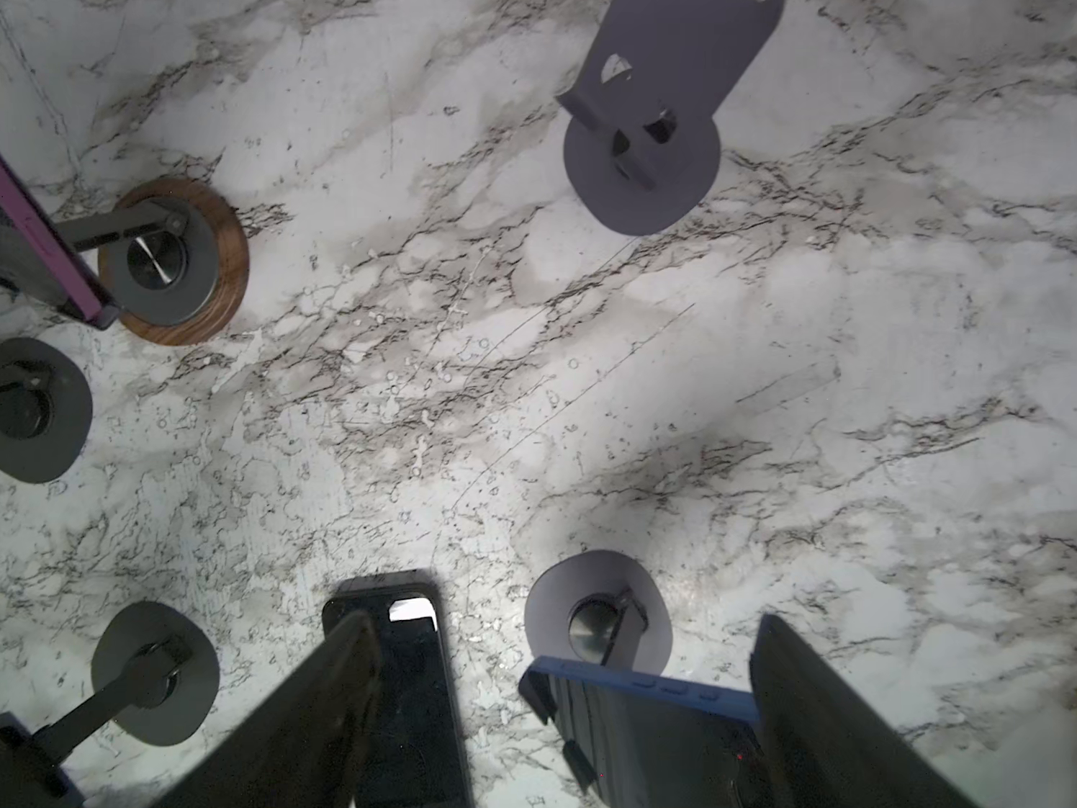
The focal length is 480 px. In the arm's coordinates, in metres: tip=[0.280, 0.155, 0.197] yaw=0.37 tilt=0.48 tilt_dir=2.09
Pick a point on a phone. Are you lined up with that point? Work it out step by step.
Phone: at (412, 780)
Going straight down, the gripper lands at: (597, 472)
Error right in the picture ≈ -0.109 m
Error up in the picture ≈ -0.172 m
Picture right, in the arm's axes = (cos(yaw), sin(yaw)) = (cos(0.37), sin(0.37)) = (0.932, 0.362)
Picture up, in the arm's axes = (-sin(yaw), cos(yaw)) = (-0.362, 0.932)
Move = error right * picture right + error up * picture up = -0.109 * (0.932, 0.362) + (-0.172) * (-0.362, 0.932) = (-0.039, -0.200) m
New position = tip + move = (0.280, 0.155) + (-0.039, -0.200) = (0.241, -0.045) m
Length of the move = sqrt((-0.039)^2 + (-0.200)^2) = 0.204 m
Lined up (within 0.02 m)? 0.204 >= 0.02, so no
